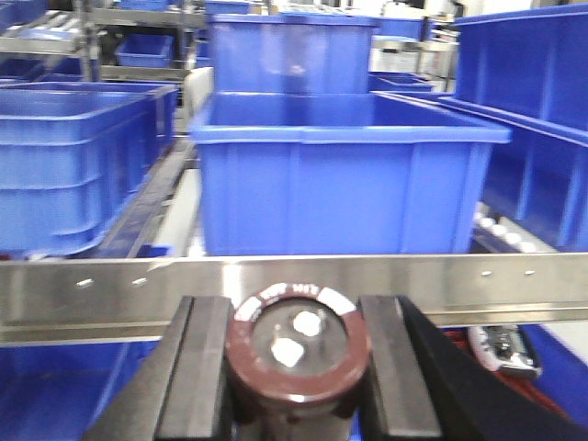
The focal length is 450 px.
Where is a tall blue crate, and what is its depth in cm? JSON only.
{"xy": [537, 174], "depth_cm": 65.8}
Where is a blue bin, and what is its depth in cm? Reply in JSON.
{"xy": [366, 174], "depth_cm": 51.9}
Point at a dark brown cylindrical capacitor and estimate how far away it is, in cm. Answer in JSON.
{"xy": [299, 340], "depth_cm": 9.4}
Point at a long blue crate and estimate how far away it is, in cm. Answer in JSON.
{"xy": [513, 71], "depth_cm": 73.6}
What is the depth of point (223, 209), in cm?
52.5
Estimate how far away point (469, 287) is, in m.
0.582
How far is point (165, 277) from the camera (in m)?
0.515
